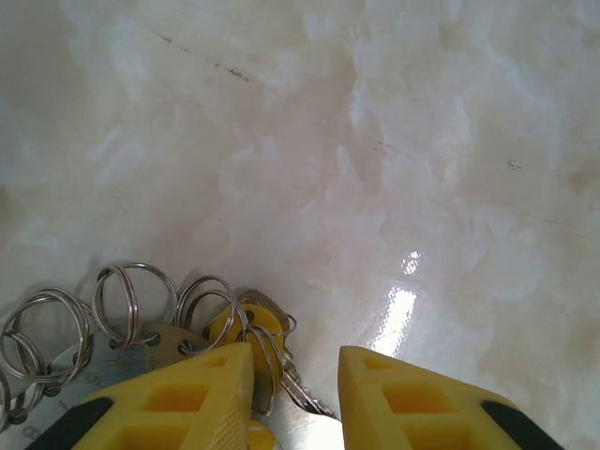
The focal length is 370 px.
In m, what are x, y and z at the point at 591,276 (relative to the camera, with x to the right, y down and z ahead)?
(0.125, 0.020, 0.153)

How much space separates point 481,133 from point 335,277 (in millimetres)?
85

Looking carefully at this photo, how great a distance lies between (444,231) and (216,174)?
0.086 meters

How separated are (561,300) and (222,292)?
0.135 meters

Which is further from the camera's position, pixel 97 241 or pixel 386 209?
pixel 386 209

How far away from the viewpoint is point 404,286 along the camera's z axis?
13.1 centimetres

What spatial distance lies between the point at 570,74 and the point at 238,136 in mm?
153

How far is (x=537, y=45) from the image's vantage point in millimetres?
161

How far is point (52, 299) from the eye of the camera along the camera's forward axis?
0.103 metres

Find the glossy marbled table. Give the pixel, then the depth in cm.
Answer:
(403,141), 13.8 cm

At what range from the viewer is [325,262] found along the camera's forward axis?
12.5 centimetres

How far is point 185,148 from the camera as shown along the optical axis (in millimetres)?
117

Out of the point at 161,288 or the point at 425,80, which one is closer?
the point at 161,288

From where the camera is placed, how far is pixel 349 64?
136 mm

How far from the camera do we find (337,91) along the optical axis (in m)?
0.133

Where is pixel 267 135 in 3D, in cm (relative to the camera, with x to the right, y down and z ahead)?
(-0.9, -3.1, 12.5)

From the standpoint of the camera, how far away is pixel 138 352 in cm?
10.0

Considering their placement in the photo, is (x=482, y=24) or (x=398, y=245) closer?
(x=398, y=245)
